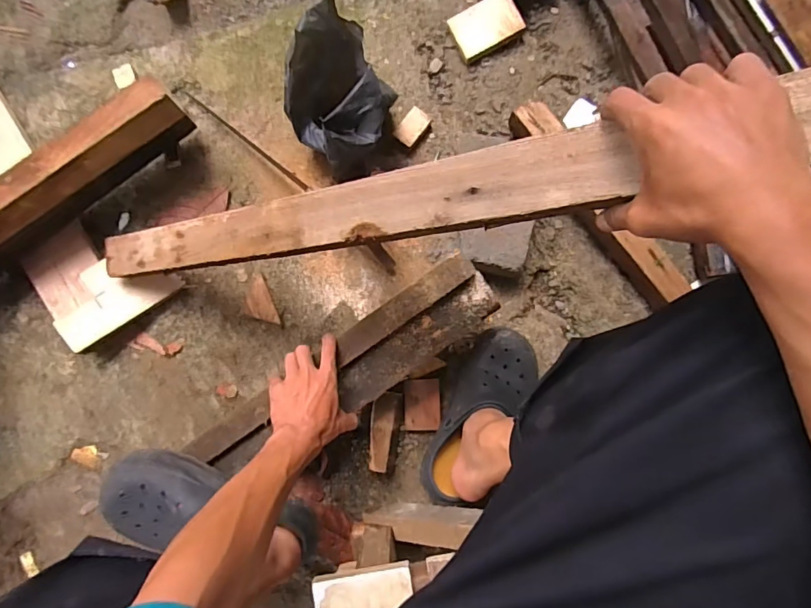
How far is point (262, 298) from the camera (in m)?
0.75
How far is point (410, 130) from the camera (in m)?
0.77
